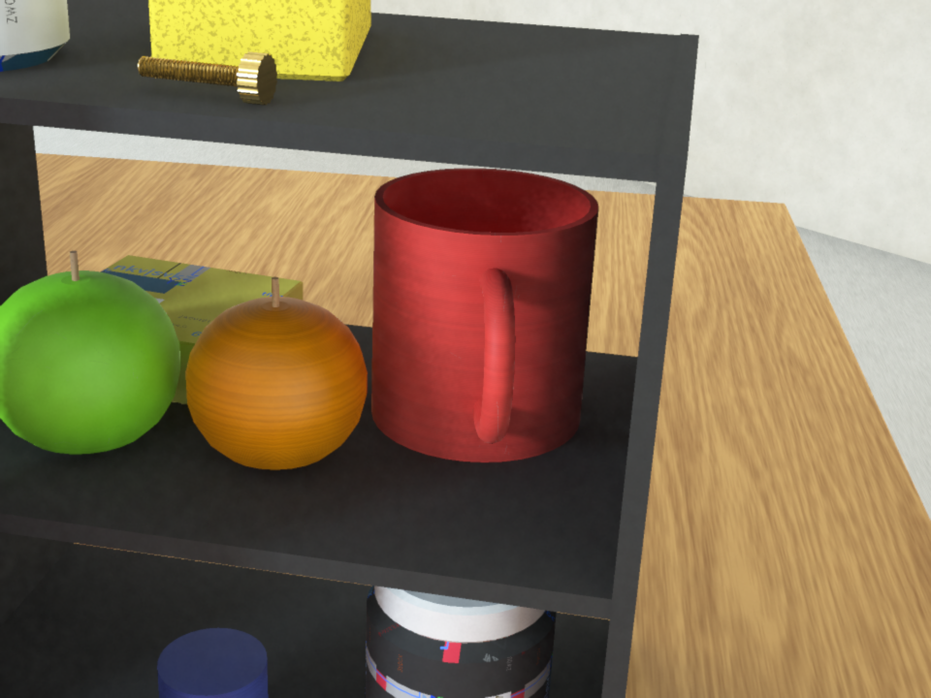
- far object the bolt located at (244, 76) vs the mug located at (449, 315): The mug
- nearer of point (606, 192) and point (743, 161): Point (606, 192)
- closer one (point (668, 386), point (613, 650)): Point (613, 650)
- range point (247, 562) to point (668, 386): 51.0 cm
